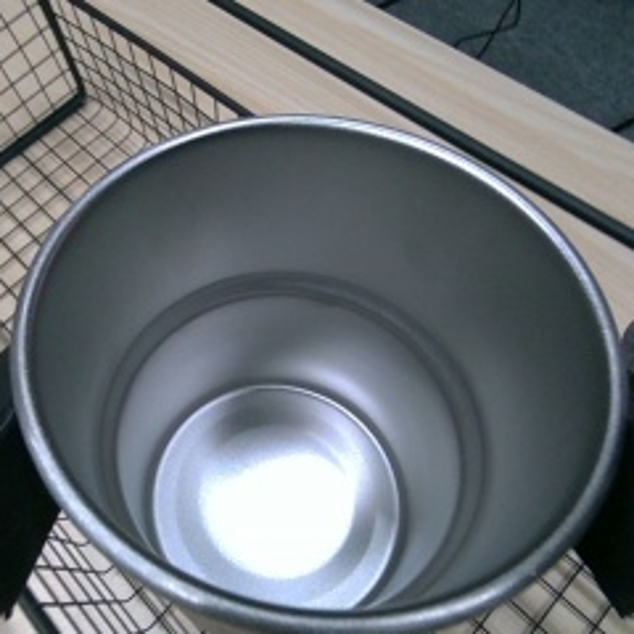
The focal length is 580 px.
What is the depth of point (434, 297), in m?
0.096
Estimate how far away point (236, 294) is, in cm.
10.9
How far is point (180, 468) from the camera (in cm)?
12.1
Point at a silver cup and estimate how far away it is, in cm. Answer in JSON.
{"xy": [318, 363], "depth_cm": 12.1}
